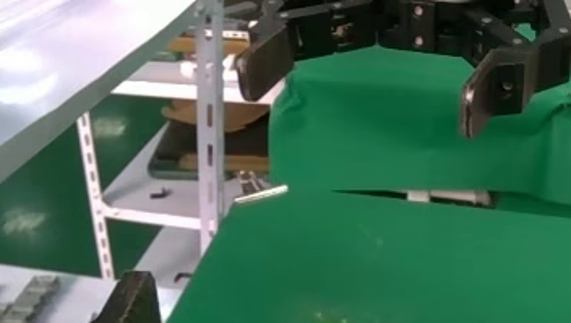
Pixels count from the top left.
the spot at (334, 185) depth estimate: 1.49m.
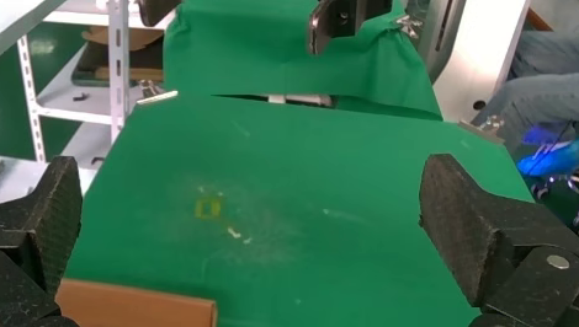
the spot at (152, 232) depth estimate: 0.65m.
